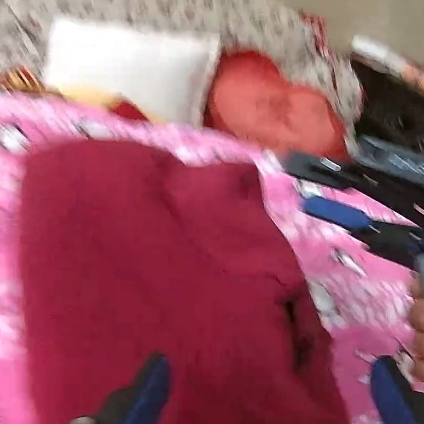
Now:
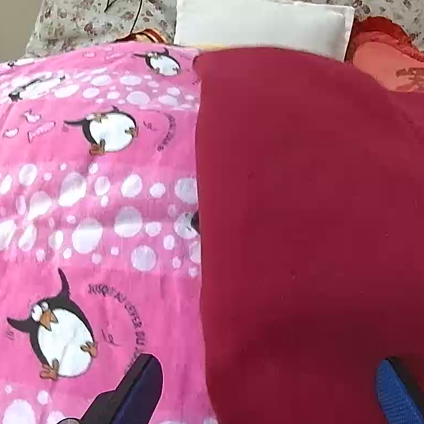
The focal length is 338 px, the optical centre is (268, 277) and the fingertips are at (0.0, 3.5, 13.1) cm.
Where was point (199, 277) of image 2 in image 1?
[31, 361]
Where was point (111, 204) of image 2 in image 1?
out of view
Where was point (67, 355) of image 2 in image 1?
out of view
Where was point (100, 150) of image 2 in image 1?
out of view
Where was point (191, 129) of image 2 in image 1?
[19, 228]
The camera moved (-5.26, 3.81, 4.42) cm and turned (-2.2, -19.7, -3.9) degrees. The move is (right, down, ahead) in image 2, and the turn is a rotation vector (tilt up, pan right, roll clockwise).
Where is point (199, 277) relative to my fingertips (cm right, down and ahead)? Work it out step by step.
Same point in image 1: (31, 361)
Lens distortion: too large to triangulate
Estimated depth ≈ 17.5 cm
Right of the camera = (x - centre x) * depth / focal length = (199 - 268) * 17.5 / 338 = -3.6 cm
Down from the camera = (y - centre y) * depth / focal length = (277 - 277) * 17.5 / 338 = 0.0 cm
From the fingertips = (right, down, depth) - fingertips = (-3.6, 0.0, 17.5) - (0.0, 3.5, 13.1) = (-3.6, -3.5, 4.4) cm
Between the fingers? no
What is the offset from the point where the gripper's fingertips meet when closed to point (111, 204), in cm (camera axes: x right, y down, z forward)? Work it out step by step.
Same point in image 1: out of view, so can't triangulate
Estimated depth ≈ 17.5 cm
Right of the camera ≈ -8.9 cm
Down from the camera ≈ -4.2 cm
From the fingertips = (right, down, depth) - fingertips = (-8.9, -4.2, 17.5) - (0.0, 3.5, 13.1) = (-8.9, -7.7, 4.4) cm
Between the fingers? no
